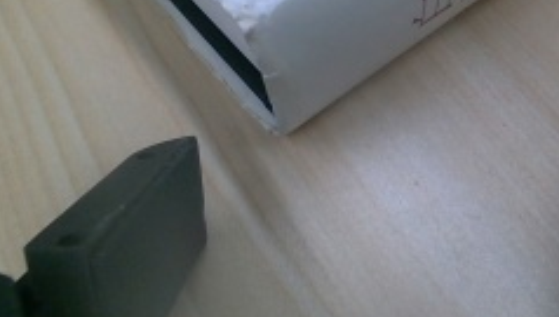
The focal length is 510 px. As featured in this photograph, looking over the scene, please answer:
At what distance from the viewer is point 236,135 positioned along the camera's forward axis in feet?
0.38

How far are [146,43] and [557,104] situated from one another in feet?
0.33

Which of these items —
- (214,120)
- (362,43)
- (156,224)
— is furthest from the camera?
(214,120)

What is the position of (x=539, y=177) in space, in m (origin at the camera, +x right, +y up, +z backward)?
(0.055, -0.004, -0.101)

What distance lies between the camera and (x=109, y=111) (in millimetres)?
125

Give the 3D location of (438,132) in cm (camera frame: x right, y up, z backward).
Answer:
(3.5, 0.6, -10.9)

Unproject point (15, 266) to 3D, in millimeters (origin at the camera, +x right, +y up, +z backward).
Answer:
(-51, -21, -111)

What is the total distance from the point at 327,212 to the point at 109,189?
4.5 cm

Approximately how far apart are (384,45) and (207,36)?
0.04 metres

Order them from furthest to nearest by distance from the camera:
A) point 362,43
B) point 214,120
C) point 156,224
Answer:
point 214,120 → point 362,43 → point 156,224

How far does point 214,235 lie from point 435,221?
45 millimetres

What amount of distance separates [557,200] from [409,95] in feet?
0.13

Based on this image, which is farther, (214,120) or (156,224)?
(214,120)

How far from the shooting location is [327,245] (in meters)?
0.10

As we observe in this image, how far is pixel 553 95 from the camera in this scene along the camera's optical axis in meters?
0.11

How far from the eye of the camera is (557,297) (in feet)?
0.30

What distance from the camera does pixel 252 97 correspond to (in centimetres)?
11.5

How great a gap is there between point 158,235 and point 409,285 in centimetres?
4.8

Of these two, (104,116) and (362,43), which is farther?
(104,116)

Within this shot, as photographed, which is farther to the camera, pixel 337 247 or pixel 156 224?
pixel 337 247

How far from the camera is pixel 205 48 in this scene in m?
0.12

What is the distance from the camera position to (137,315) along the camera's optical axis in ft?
0.24

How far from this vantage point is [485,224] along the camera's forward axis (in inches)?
3.89
